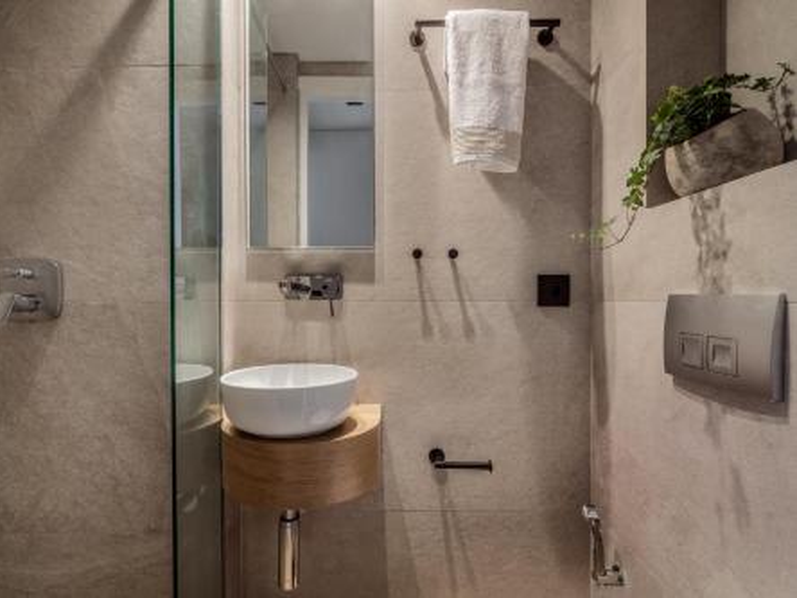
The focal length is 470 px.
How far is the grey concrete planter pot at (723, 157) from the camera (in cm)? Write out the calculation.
Endpoints: (664, 170), (780, 130)
Physical size ~ 21.3 cm
Size in the image = sqrt((780 - 664)**2 + (170 - 130)**2) = 123 px
Depth = focal length * physical size / size in the image = 470 * 21.3 / 123 = 81.4 cm
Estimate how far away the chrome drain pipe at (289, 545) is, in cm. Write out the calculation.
Endpoints: (289, 509), (287, 592)
Physical size ~ 21.0 cm
Size in the image = sqrt((289 - 287)**2 + (592 - 509)**2) = 83 px
Depth = focal length * physical size / size in the image = 470 * 21.0 / 83 = 118.9 cm
